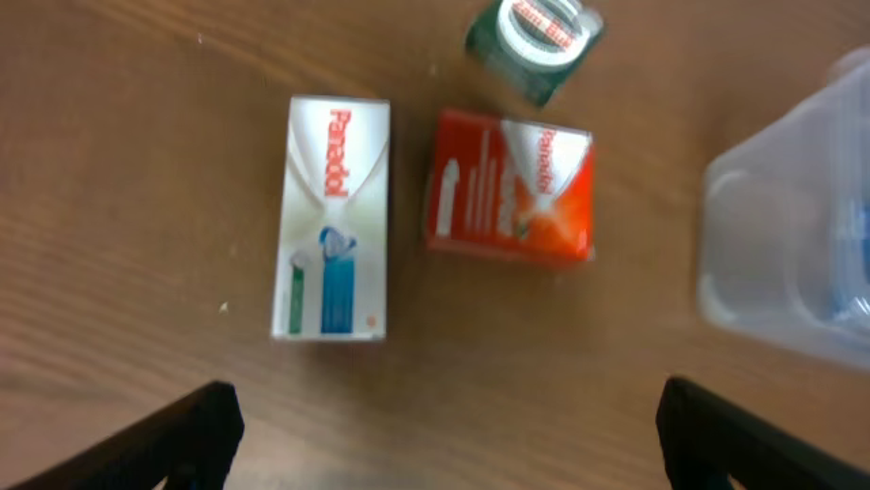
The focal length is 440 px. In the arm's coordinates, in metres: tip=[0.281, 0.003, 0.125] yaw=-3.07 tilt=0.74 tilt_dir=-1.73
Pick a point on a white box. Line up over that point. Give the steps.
White box: at (331, 278)
Going straight down, the gripper lands at: (381, 381)
Gap right in the image ≈ -0.028 m
Gap up in the image ≈ 0.047 m
Image right, in the arm's axes = (cos(yaw), sin(yaw)) = (cos(-3.07), sin(-3.07)) = (-0.997, -0.072)
Image up, in the arm's axes = (-sin(yaw), cos(yaw)) = (0.072, -0.997)
Move = gap right × image right + gap up × image up = -0.028 × (-0.997, -0.072) + 0.047 × (0.072, -0.997) = (0.031, -0.045) m
Target = tip + move = (0.281, 0.003) + (0.031, -0.045) = (0.312, -0.042) m
Distance to move = √(0.031² + (-0.045)²) = 0.055 m
Lined up before the move (within 0.02 m)? 0.055 ≥ 0.02, so no
